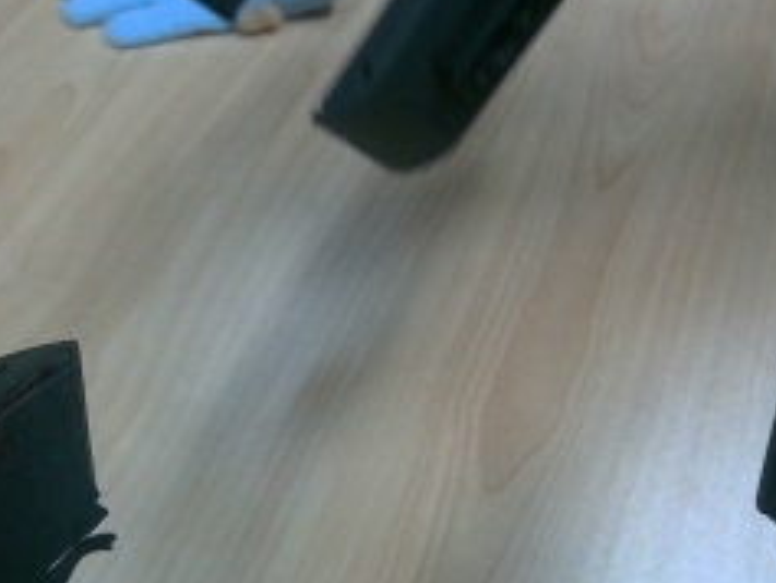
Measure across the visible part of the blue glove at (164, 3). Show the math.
True span ≈ 12.2 cm
Opposite edges: (63, 3), (329, 3)
Span in pixels = 329 − 63 = 266 px
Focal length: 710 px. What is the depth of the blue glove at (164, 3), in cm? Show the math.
Distance from the camera = focal length × true span ÷ span in pixels = 710 × 12.2 ÷ 266 = 32.6 cm
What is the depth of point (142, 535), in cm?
20.1
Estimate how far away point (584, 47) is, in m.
0.306
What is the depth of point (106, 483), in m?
0.209
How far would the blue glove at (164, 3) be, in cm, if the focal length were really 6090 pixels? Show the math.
Distance from the camera = focal length × true span ÷ span in pixels = 6090 × 12.2 ÷ 266 = 279.3 cm
